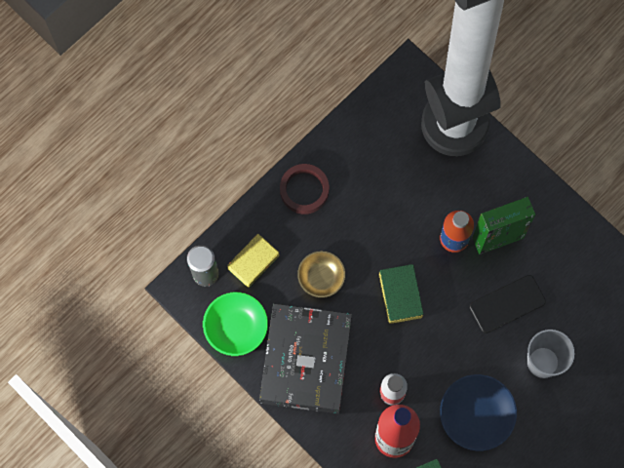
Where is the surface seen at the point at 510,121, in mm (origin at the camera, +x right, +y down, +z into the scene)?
(535, -304, 4084)

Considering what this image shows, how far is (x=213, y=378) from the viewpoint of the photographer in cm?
390.5

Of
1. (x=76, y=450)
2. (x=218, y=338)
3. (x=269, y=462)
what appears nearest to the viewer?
(x=76, y=450)

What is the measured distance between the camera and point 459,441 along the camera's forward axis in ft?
9.666

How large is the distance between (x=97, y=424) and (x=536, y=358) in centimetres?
134.2

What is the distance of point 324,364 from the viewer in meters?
2.956

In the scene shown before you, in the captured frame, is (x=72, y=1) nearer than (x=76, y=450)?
No

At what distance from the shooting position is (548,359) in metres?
3.006

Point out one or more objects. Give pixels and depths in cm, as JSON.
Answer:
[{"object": "cup", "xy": [550, 354], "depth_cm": 300.9}]

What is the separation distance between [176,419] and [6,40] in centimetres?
115.4

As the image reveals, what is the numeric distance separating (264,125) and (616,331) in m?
1.380

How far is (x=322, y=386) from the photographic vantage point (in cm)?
294.4

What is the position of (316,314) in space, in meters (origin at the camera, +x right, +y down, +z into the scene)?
(0.009, 0.158, 2.982)

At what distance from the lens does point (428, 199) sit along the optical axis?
10.164 ft

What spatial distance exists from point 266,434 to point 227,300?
3.035 ft

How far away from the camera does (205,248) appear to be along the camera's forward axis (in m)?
2.935

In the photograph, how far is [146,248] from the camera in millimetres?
3997

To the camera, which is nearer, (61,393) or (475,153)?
(475,153)
